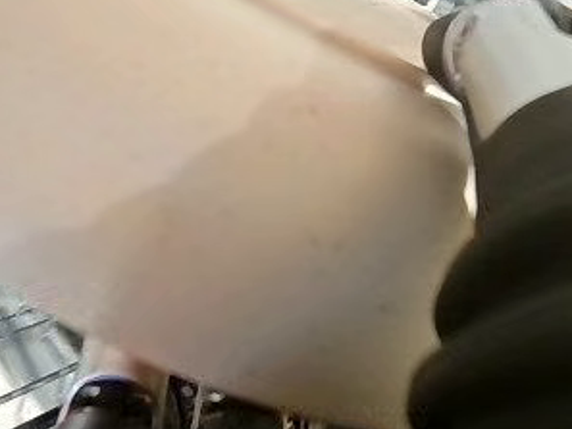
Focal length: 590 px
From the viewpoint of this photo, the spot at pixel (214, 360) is 87 mm away.
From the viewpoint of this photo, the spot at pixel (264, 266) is 88 mm away.
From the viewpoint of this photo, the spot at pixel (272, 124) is 91 mm away.
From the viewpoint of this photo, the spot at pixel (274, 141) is 90 mm away.
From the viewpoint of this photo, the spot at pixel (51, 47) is 86 mm away.
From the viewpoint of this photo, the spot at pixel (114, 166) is 84 mm away.
